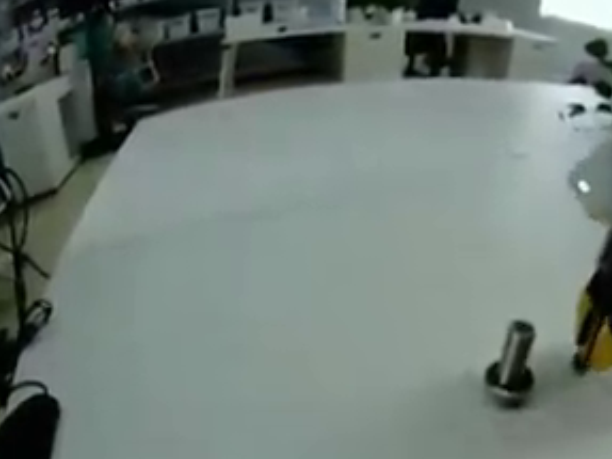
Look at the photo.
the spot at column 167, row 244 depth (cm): 55.4
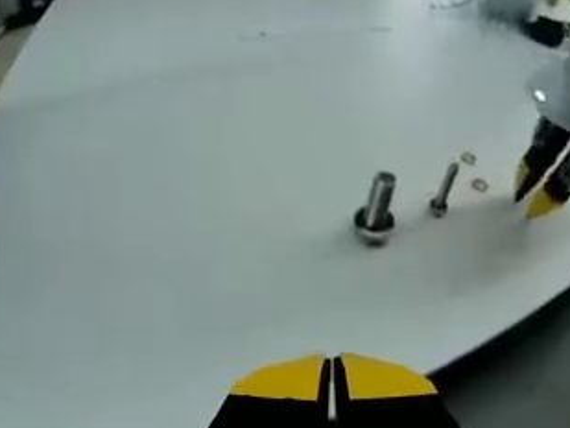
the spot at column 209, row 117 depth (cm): 46.2
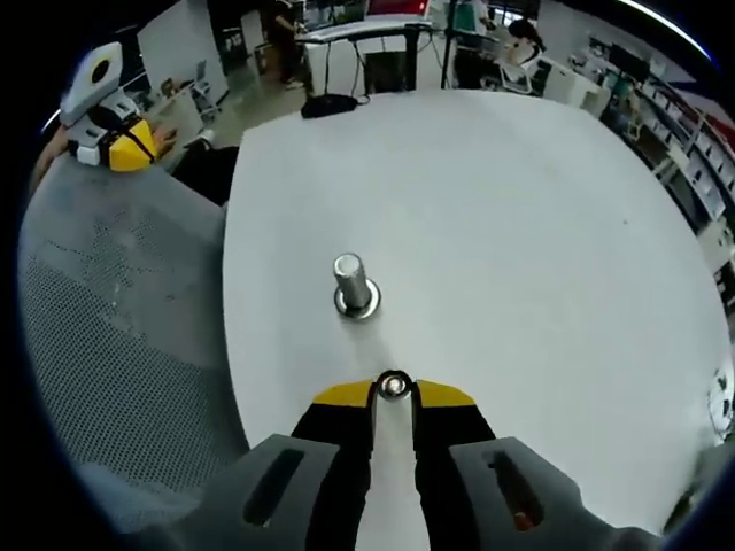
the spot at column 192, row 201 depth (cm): 22.7
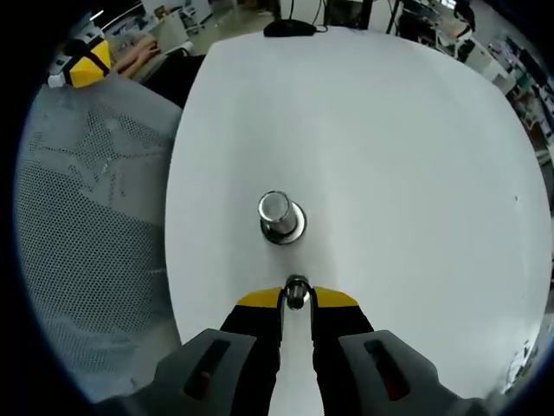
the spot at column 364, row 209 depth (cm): 16.2
